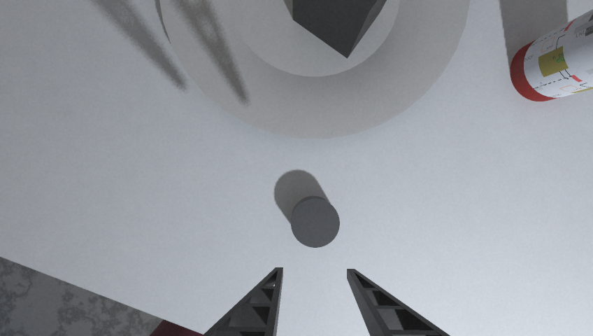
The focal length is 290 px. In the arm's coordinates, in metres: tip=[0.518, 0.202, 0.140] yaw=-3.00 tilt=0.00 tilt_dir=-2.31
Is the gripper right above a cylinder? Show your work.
Cylinder: at (315, 222)
Where the gripper would land: (308, 233)
Offset right in the picture ≈ 0.005 m
Offset up in the picture ≈ 0.008 m
Picture right, in the arm's axes = (cos(yaw), sin(yaw)) = (cos(-3.00), sin(-3.00)) = (-0.990, -0.141)
Picture up, in the arm's axes = (-sin(yaw), cos(yaw)) = (0.141, -0.990)
Move = offset right · picture right + offset up · picture up = 0.005 · (-0.990, -0.141) + 0.008 · (0.141, -0.990) = (-0.004, -0.009) m
New position = tip + move = (0.518, 0.202) + (-0.004, -0.009) = (0.514, 0.193) m
Distance to move = √((-0.004)² + (-0.009)²) = 0.010 m
Lined up (within 0.02 m)? 0.010 < 0.02, so yes
